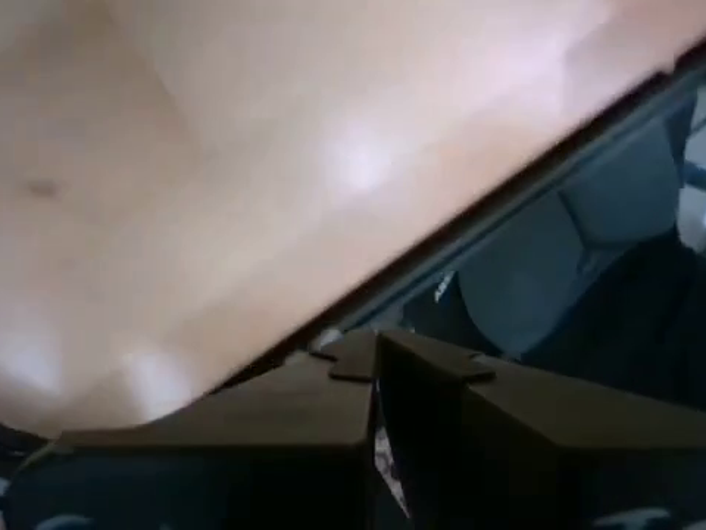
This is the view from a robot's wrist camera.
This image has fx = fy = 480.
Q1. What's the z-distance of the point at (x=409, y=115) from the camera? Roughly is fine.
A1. Approximately 178 millimeters.

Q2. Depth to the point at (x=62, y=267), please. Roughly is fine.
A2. Approximately 142 millimeters.

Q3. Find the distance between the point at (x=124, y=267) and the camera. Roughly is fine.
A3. Approximately 155 millimeters.

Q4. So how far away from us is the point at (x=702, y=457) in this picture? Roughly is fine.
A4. Approximately 36 millimeters.

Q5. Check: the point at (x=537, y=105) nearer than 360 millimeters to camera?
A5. Yes.

